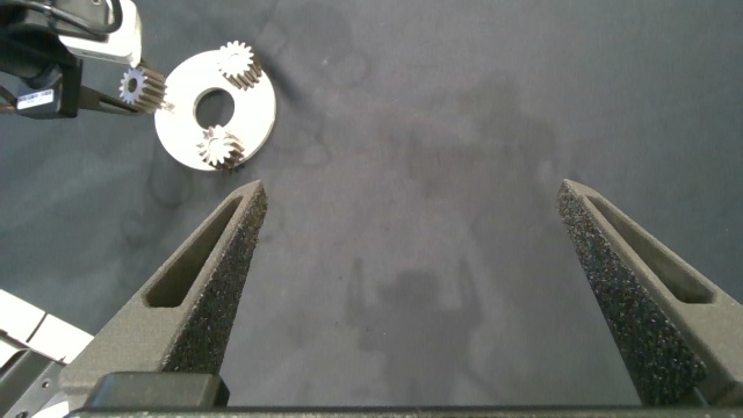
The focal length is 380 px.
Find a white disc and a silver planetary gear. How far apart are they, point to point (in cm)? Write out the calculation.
White disc: pixel (194, 80), depth ~ 41.7 cm
Silver planetary gear: pixel (143, 81), depth ~ 34.3 cm
Offset across the image ~ 2.9 cm
Depth offset = 41.7 - 34.3 = 7.4 cm
Distance = sqrt(offset across the image**2 + depth offset**2) = sqrt(2.9**2 + 7.4**2) = 7.9 cm
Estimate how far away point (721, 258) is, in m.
0.35
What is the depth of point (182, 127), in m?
0.41
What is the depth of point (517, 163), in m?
0.38
